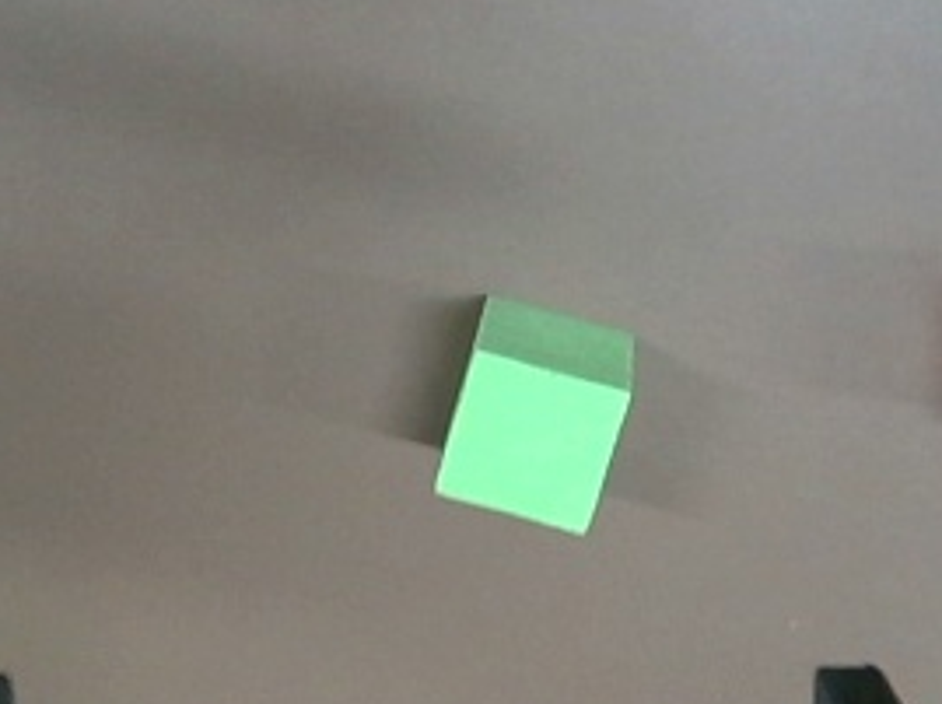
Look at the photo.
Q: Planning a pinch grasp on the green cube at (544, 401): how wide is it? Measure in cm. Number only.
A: 5.8
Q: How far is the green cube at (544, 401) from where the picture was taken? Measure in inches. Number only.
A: 19.3
